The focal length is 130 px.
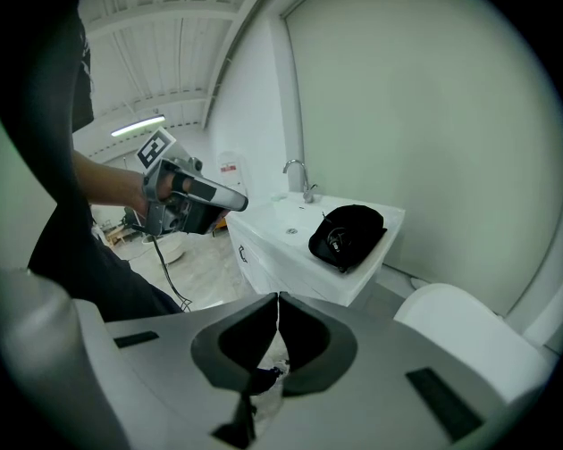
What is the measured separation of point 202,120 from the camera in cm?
278.7

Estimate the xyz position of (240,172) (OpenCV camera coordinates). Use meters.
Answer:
(-0.541, -0.696, 1.688)

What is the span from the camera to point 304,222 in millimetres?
780

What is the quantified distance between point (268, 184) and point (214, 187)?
1.12 metres

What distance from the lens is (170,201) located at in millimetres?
168

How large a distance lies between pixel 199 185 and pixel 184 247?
2.36 metres

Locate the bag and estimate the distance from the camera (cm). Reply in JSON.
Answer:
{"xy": [348, 235], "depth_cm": 33.2}

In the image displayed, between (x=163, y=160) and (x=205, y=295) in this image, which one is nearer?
(x=163, y=160)

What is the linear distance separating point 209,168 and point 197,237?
248.2cm

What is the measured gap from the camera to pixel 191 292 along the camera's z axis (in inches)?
43.37

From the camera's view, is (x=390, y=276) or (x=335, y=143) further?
(x=335, y=143)

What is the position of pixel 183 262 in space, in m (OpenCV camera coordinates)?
(-1.326, 0.516, 1.563)

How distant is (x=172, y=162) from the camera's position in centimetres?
14.6

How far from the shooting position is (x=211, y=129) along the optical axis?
2.73m

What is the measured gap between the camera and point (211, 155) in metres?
3.54

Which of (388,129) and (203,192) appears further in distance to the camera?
(388,129)

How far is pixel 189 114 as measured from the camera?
2515 mm

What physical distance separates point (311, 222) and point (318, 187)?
0.35 m
